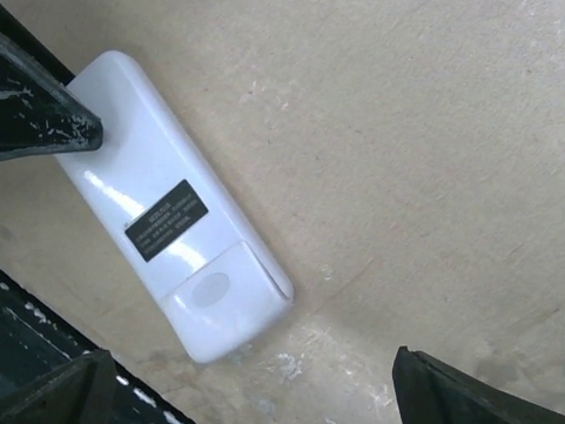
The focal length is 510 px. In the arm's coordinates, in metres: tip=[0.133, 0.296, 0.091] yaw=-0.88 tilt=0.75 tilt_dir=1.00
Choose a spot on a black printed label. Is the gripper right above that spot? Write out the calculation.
Black printed label: at (176, 212)
Where the gripper would land: (305, 308)
Gap right in the image ≈ -0.051 m
Gap up in the image ≈ 0.042 m
Image right, in the arm's axes = (cos(yaw), sin(yaw)) = (cos(-0.88), sin(-0.88)) = (0.637, -0.771)
Image up, in the arm's axes = (-sin(yaw), cos(yaw)) = (0.771, 0.637)
Move = gap right × image right + gap up × image up = -0.051 × (0.637, -0.771) + 0.042 × (0.771, 0.637) = (0.000, 0.066) m
New position = tip + move = (0.133, 0.296) + (0.000, 0.066) = (0.133, 0.362) m
Distance to move = √(0.000² + 0.066²) = 0.066 m
Lined up (within 0.02 m)? 0.066 ≥ 0.02, so no
